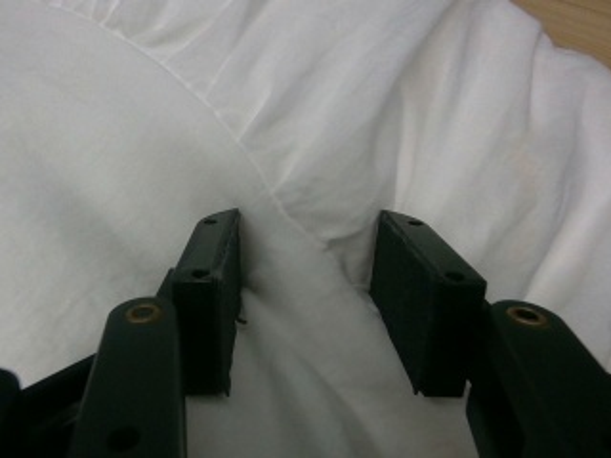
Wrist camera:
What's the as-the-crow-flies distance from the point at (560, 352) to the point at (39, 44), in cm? Taking depth into account, the point at (560, 352) and the point at (39, 44) are 22.1 centimeters apart.
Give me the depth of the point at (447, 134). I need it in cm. The range from the camera to the point at (447, 134) is 15.1 centimeters.
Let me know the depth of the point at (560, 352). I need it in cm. Looking through the camera, the point at (560, 352) is about 6.6 centimeters away.
